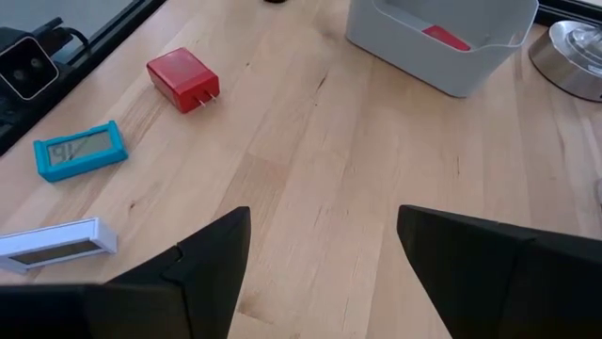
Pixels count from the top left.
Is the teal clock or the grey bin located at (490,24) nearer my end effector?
The teal clock

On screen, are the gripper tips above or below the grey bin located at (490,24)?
Below

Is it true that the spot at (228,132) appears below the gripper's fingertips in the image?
No

